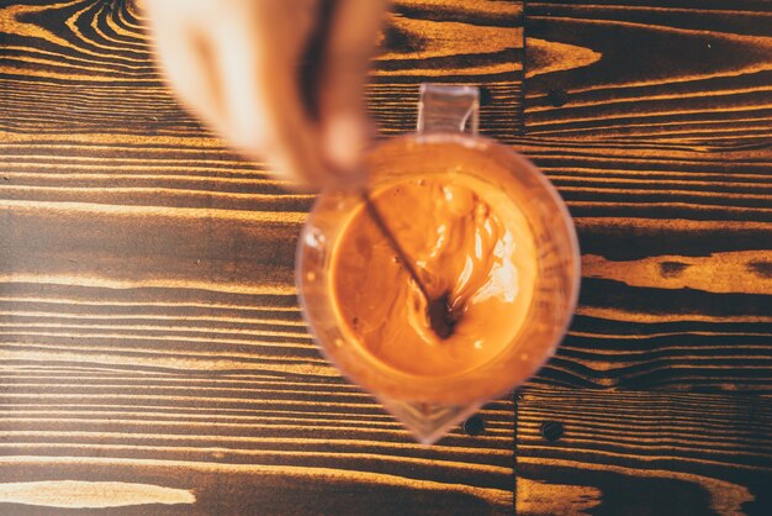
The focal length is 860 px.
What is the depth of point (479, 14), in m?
0.404
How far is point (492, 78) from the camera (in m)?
0.401
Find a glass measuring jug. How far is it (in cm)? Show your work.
Location: (424, 225)
Opposite edges: (414, 435), (471, 87)
Apparent size = sqrt((471 - 414)**2 + (435 - 87)**2) = 353 px
Real size ~ 14.9 cm
Distance = focal length * real size / apparent size = 860 * 14.9 / 353 = 36.3 cm
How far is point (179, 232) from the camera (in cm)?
39.9
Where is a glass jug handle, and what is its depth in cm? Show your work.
Location: (448, 109)
Opposite edges: (418, 108), (479, 109)
Apparent size = sqrt((479 - 418)**2 + (109 - 108)**2) = 61 px
Real size ~ 2.4 cm
Distance = focal length * real size / apparent size = 860 * 2.4 / 61 = 33.8 cm
